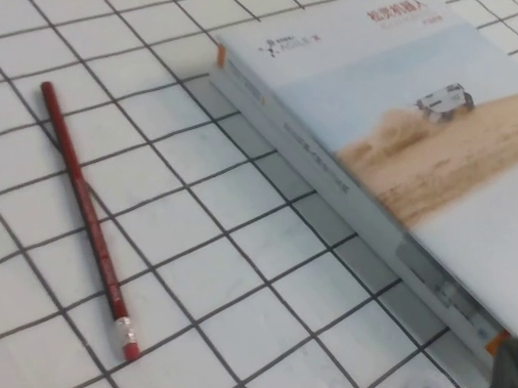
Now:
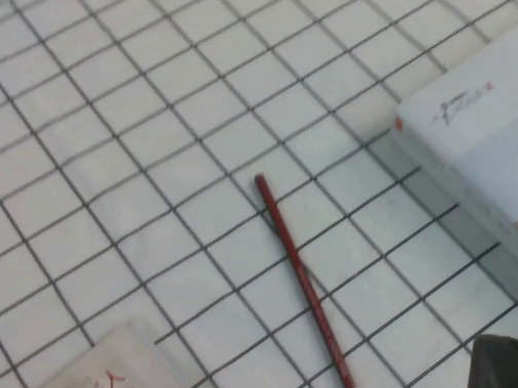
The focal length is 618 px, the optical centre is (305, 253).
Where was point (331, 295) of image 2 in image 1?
[114, 217]
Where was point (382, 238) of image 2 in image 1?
[187, 169]
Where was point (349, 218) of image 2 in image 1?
[151, 145]
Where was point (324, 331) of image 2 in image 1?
[97, 249]
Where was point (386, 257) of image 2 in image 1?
[189, 188]
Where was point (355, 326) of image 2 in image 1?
[141, 253]
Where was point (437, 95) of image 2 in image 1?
[264, 33]
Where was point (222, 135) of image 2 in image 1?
[10, 42]
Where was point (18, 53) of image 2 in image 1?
out of view
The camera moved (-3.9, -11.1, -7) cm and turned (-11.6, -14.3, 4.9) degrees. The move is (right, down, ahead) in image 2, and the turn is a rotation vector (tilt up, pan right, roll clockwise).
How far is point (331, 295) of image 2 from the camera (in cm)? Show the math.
Same point in image 1: (114, 217)
Lens distortion: small
With the camera's turn undone = (114, 217) rotated by (11.6, 14.3, -4.9) degrees = (263, 102)
Shift in y = 102 - 295 = -193 px
Pixels from centre = 102 - 253 = -151 px
Depth = (focal length * move down - pixels from centre * move ahead) / shift = (618 * (-11.1) - (-151) * (-7)) / (-193) = (-6859.8 - 1057) / (-193) = -7916.8 / (-193) = 41.0 cm
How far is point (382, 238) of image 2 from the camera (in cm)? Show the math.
Same point in image 1: (187, 169)
Lens distortion: small
With the camera's turn undone = (187, 169) rotated by (11.6, 14.3, -4.9) degrees = (329, 43)
Shift in y = 43 - 238 = -195 px
Pixels from centre = 43 - 253 = -210 px
Depth = (focal length * move down - pixels from centre * move ahead) / shift = (618 * (-11.1) - (-210) * (-7)) / (-195) = (-6859.8 - 1470) / (-195) = -8329.8 / (-195) = 42.7 cm
